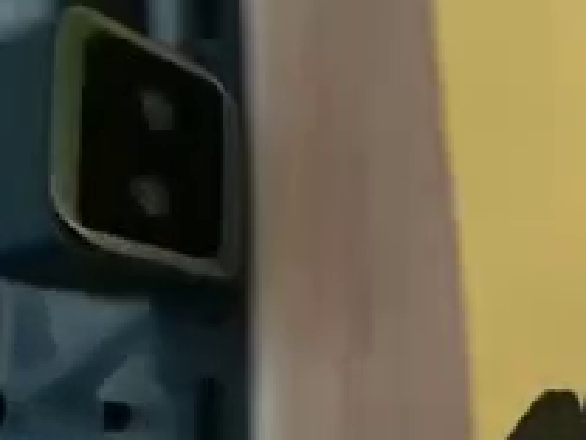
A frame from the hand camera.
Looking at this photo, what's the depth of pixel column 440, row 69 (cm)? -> 19.8 centimetres.
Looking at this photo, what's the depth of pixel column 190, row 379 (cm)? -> 21.2 centimetres.
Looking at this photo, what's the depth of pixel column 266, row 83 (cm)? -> 22.2 centimetres.
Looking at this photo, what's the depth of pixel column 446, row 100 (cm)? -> 19.5 centimetres.
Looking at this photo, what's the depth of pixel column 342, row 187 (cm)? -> 20.4 centimetres.
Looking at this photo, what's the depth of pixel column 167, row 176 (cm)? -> 19.2 centimetres.
